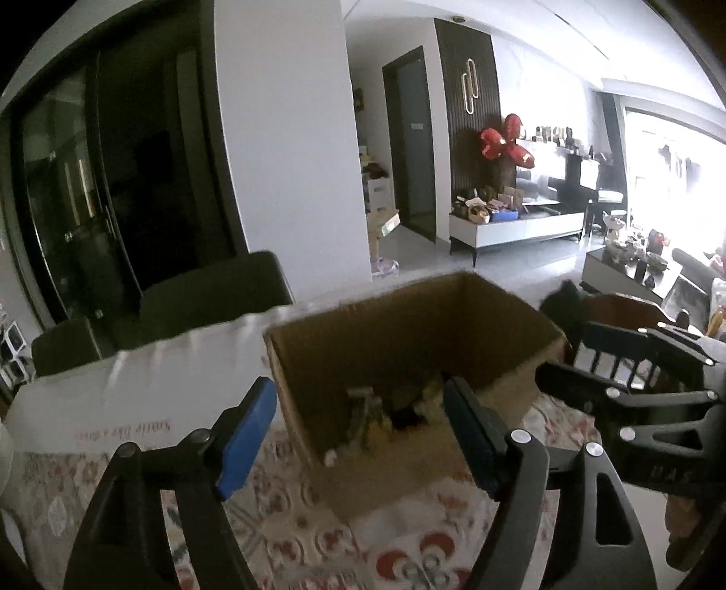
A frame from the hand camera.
how far is it the surface at x=286, y=164 to the floral tablecloth at x=317, y=536
(in cm) Round it.
Answer: 127cm
Please report the distance between the lens and the floral tablecloth at x=317, y=536. (in cm) Round it.
Answer: 21cm
Given 300cm, is the surface at x=193, y=229 nearer the camera than that? True or false?
Answer: true
Is the open brown cardboard box at x=408, y=327 in front of the surface at x=371, y=255, as seen from the camera? True or false?
Answer: true
Checking: how far is the surface at x=410, y=518 from my camera right now? (in cm) Round it.
Answer: 22cm
What is the depth value of the surface at x=286, y=164? (in cm) Round it.
Answer: 110cm
Tell me the distance between the camera and the surface at x=364, y=538. (in cm) Round it.
Answer: 20cm
Find the depth of the surface at x=379, y=104. (in cm) Round it.
Answer: 286cm
